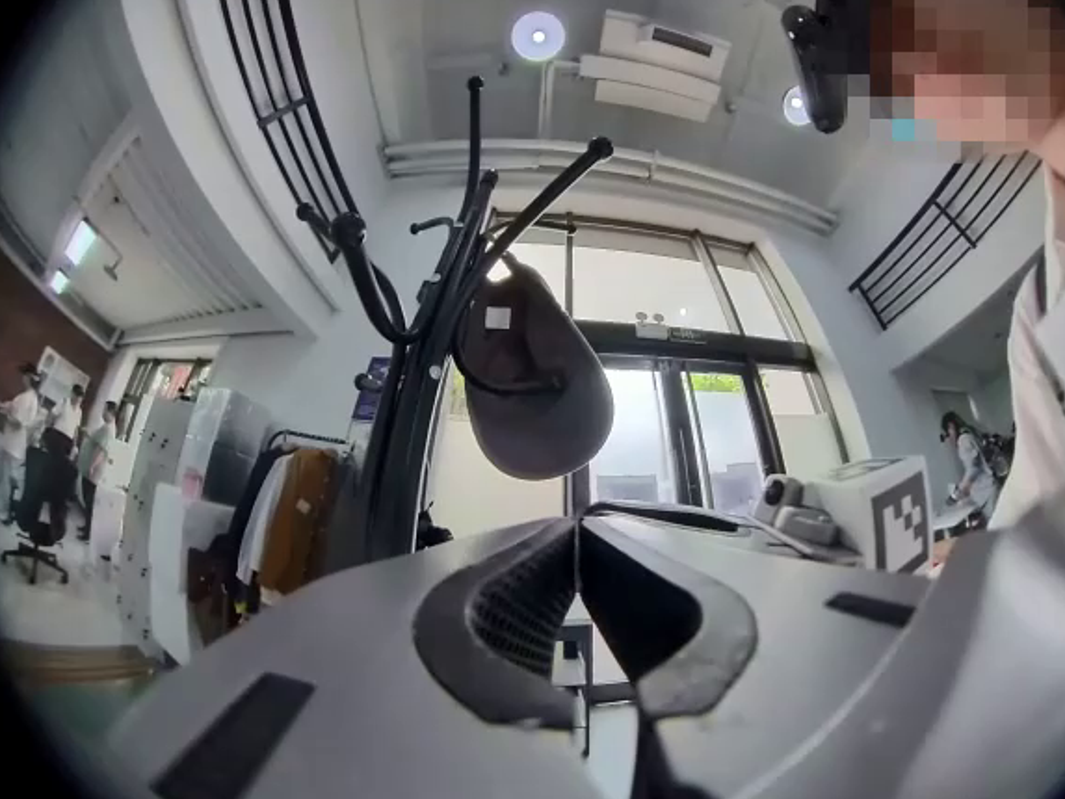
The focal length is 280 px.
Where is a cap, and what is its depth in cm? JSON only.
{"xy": [545, 420], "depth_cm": 27.5}
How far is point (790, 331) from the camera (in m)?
2.773
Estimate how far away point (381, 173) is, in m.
2.486
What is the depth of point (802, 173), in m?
2.906
